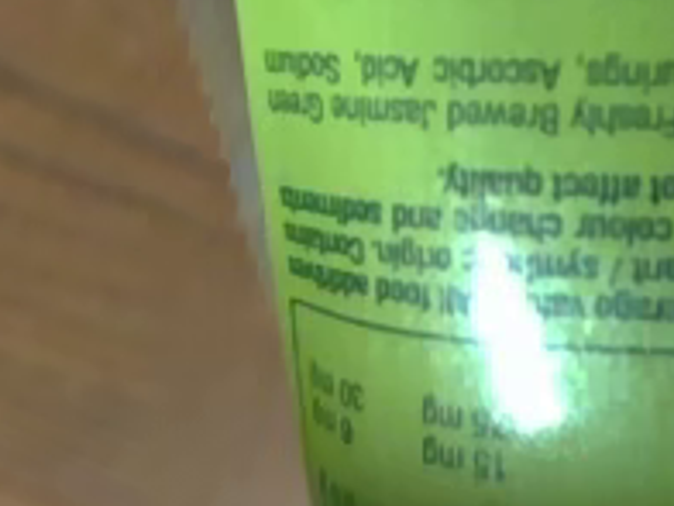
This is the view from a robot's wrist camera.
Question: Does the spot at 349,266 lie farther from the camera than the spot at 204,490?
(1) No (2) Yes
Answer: (1)

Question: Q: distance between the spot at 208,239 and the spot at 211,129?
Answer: 2.2 cm.

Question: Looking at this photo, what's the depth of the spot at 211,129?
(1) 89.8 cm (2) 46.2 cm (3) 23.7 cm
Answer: (3)

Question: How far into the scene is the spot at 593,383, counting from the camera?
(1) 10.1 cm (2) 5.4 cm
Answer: (2)

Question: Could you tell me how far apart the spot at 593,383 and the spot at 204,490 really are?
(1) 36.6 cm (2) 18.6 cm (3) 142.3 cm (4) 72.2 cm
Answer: (2)

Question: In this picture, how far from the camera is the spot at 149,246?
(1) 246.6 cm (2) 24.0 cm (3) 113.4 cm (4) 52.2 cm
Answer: (2)

